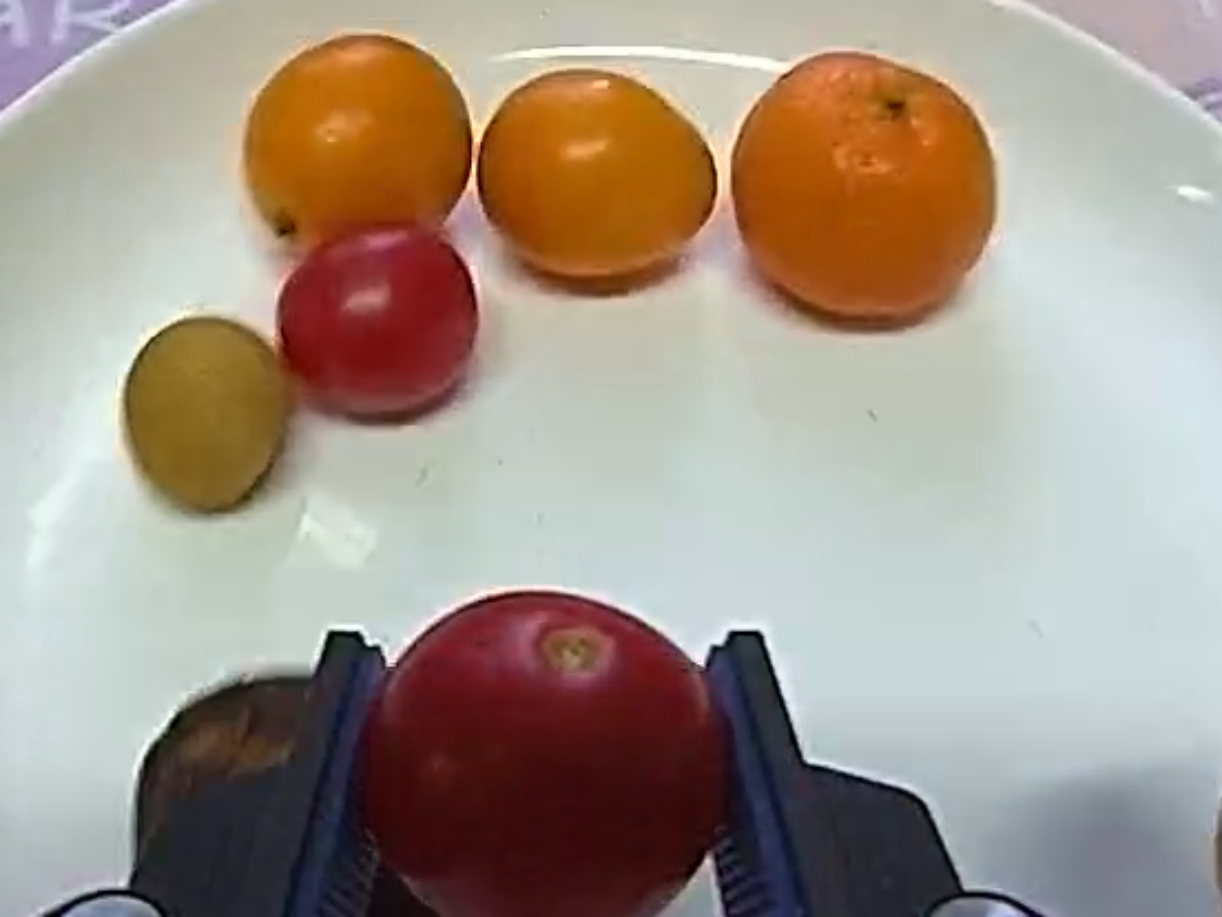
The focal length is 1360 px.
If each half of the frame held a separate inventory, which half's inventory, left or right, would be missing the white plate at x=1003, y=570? left
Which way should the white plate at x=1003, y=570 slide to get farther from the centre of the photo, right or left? right
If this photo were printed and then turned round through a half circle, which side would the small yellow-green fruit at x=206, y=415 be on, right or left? right
